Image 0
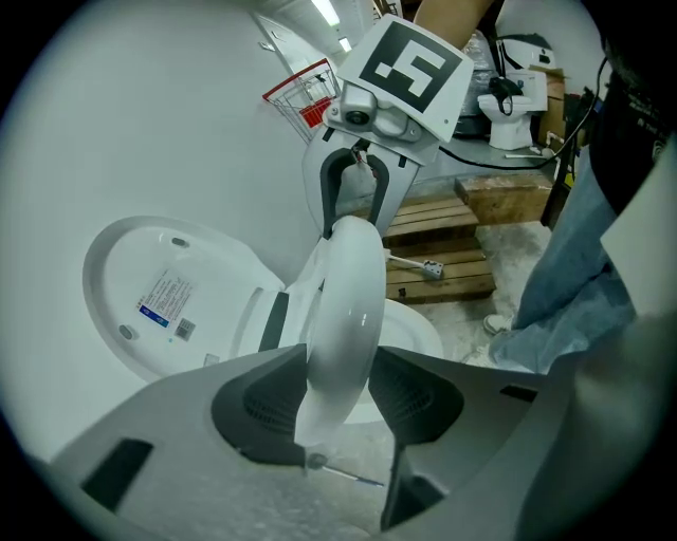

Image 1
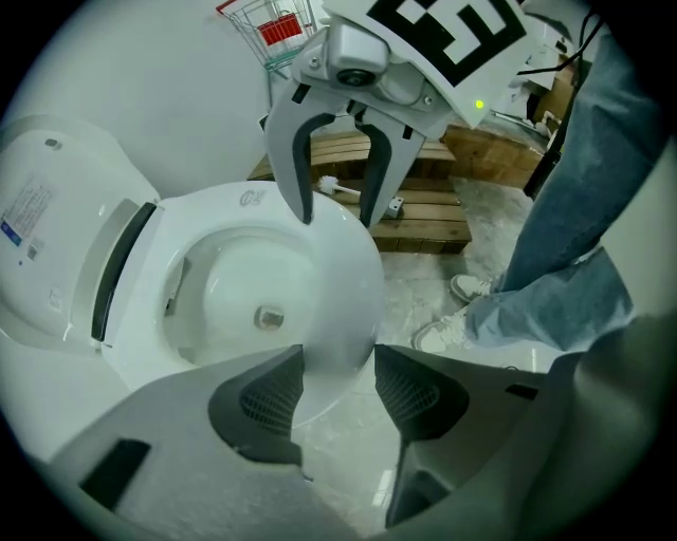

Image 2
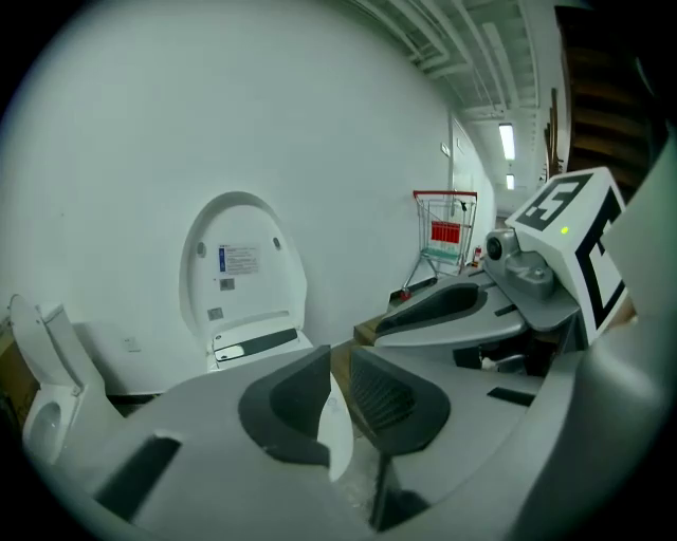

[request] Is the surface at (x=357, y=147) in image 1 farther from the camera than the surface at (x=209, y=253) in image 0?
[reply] yep
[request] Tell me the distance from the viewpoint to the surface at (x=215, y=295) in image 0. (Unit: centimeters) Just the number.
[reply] 39.0
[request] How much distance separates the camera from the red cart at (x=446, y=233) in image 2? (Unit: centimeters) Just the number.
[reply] 108.9
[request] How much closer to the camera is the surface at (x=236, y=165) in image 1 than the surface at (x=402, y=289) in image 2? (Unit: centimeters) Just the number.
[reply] 66.3
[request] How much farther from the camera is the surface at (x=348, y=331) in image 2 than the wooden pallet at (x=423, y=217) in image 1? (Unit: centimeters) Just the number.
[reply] 54.5
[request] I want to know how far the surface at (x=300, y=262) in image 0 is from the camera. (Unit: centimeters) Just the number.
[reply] 92.4
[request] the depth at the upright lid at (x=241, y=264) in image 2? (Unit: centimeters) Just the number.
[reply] 51.7
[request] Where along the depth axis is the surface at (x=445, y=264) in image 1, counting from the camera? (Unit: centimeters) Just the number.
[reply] 56.2
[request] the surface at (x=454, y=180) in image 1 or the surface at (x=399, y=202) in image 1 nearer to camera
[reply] surface at (x=399, y=202) in image 1
